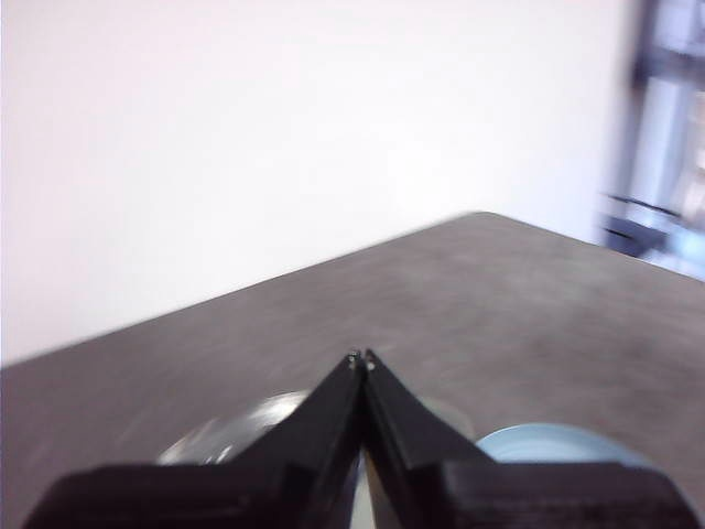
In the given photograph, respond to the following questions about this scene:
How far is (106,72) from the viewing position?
62.7 centimetres

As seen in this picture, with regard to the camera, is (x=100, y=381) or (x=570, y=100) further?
(x=570, y=100)

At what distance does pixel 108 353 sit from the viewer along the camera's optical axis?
0.686 metres

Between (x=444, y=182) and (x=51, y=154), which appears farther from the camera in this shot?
(x=444, y=182)

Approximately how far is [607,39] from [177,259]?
1198 mm

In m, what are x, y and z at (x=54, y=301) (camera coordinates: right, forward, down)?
(-0.414, 0.680, 0.049)

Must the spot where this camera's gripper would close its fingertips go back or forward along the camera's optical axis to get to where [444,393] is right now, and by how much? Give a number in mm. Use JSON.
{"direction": "forward", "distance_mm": 470}

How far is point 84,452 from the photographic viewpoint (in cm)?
52.6

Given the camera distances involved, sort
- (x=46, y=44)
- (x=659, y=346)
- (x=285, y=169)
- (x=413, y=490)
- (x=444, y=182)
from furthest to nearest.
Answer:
(x=444, y=182) → (x=285, y=169) → (x=659, y=346) → (x=46, y=44) → (x=413, y=490)

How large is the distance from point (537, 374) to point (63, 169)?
25.65 inches

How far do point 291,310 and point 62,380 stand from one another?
314 millimetres

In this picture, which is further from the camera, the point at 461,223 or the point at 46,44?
the point at 461,223

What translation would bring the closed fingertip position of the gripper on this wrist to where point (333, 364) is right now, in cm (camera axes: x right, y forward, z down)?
(-3.6, 52.2, 10.3)

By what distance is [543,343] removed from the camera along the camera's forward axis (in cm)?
69.6

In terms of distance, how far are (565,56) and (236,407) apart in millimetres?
1105

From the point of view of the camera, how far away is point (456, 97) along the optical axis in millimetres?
1026

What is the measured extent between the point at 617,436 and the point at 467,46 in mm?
768

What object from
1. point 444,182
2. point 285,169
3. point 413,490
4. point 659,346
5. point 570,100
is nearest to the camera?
point 413,490

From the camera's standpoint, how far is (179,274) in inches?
30.78

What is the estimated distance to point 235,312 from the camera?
0.777m

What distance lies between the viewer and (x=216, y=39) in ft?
2.282

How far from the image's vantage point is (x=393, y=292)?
0.828m

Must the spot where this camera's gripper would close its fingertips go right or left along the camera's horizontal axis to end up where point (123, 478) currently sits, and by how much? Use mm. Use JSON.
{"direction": "left", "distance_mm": 26}

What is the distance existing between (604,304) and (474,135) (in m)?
0.488

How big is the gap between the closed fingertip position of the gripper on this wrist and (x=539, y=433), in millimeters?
459

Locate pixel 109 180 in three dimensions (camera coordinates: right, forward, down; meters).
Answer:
(-0.336, 0.672, -0.113)

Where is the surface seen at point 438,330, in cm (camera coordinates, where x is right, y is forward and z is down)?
(11.4, 72.7, 9.5)
